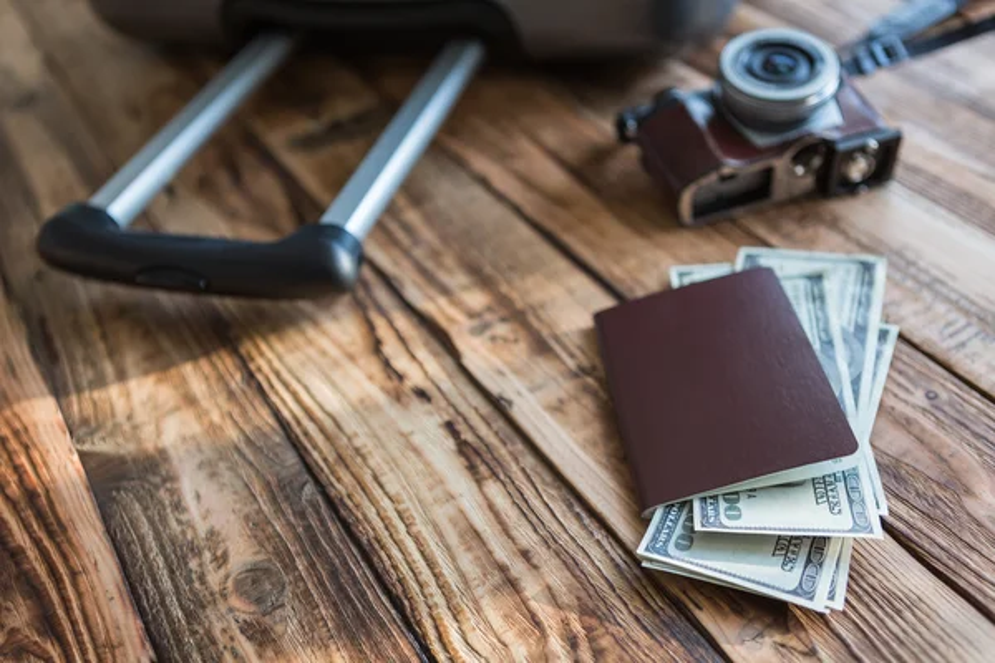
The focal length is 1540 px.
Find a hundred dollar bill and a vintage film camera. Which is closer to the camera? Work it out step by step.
Hundred dollar bill: at (820, 491), depth ≈ 65.7 cm
Vintage film camera: at (762, 131), depth ≈ 75.8 cm
Compare the depths: 65.7 < 75.8
Closer to the camera: hundred dollar bill
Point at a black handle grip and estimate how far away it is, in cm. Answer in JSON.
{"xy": [201, 257], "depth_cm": 74.9}
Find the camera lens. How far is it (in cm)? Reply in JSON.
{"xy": [776, 77], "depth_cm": 76.0}
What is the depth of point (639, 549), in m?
0.654
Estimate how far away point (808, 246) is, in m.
0.767
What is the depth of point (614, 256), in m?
0.781
